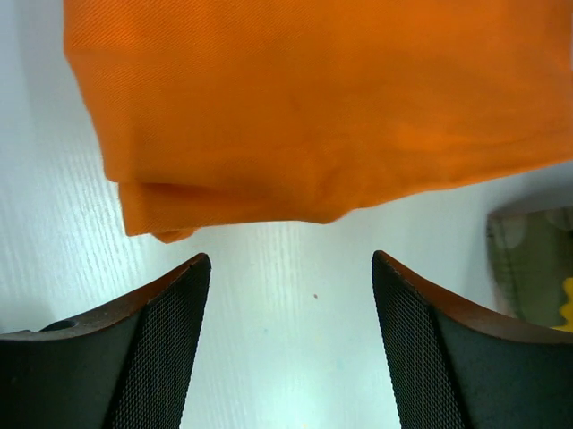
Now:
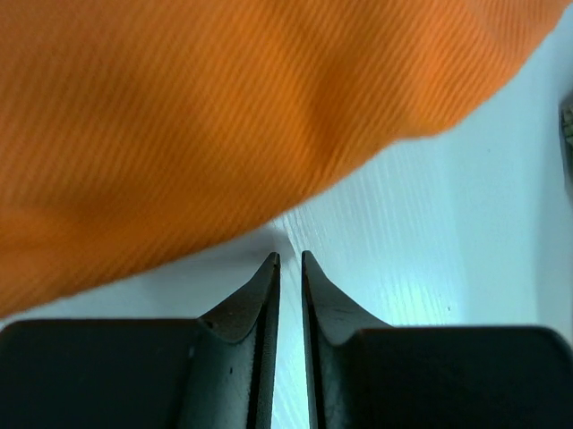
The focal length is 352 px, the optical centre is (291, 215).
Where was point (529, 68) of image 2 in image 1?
[468, 189]
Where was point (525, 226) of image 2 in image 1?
[452, 287]
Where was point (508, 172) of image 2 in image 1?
[445, 248]
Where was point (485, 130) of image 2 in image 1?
[433, 219]
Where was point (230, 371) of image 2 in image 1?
on the gripper
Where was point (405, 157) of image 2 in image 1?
[378, 223]
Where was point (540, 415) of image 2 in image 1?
on the gripper
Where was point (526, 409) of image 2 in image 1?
on the gripper
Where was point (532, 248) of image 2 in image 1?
hidden
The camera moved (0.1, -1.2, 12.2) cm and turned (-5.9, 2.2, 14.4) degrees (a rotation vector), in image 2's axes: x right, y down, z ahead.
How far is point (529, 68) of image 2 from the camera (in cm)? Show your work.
Same point in image 1: (468, 189)
Lens distortion: small
With the camera's turn undone = (468, 189) rotated by (5.9, -2.2, -14.4) degrees = (438, 111)
Disparity in x = 438 − 529 = -91 px
Pixels from centre = 438 − 291 = 147 px
Depth = (focal length × move right − pixels from centre × move ahead) ÷ disparity = (352 × 0.1 − 147 × 12.2) ÷ (-91) = (35.2 − 1793.4) ÷ (-91) = -1758.2 ÷ (-91) = 19.3 cm
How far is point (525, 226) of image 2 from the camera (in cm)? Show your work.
Same point in image 1: (452, 287)
Lens distortion: small
With the camera's turn undone = (452, 287) rotated by (5.9, -2.2, -14.4) degrees = (443, 210)
Disparity in x = 443 − 525 = -82 px
Pixels from centre = 443 − 291 = 152 px
Depth = (focal length × move right − pixels from centre × move ahead) ÷ disparity = (352 × 0.1 − 152 × 12.2) ÷ (-82) = (35.2 − 1854.4) ÷ (-82) = -1819.2 ÷ (-82) = 22.2 cm
